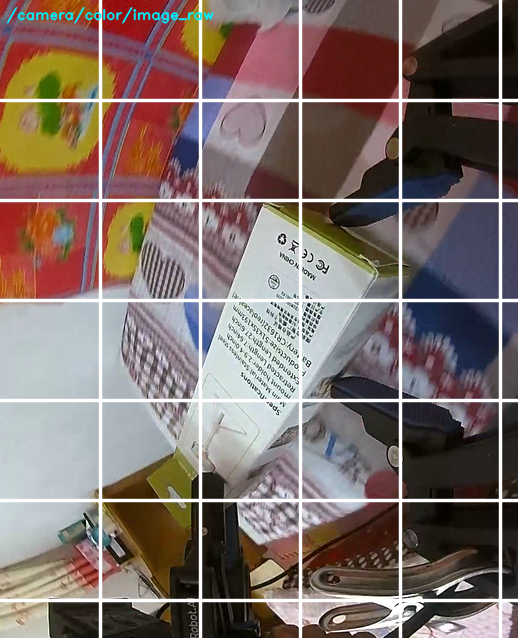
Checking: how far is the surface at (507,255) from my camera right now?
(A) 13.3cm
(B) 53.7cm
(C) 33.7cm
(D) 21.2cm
A
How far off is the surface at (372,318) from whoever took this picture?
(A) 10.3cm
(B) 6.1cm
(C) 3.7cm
A
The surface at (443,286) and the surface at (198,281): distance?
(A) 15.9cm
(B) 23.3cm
B
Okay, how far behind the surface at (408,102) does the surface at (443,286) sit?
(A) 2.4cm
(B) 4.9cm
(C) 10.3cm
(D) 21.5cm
C
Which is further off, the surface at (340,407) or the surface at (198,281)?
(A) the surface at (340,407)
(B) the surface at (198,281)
B
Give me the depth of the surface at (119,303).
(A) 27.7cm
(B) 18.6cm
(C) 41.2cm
C
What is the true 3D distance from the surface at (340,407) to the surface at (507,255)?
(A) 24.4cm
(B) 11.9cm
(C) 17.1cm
C
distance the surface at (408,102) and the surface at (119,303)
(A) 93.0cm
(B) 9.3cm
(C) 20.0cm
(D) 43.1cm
D
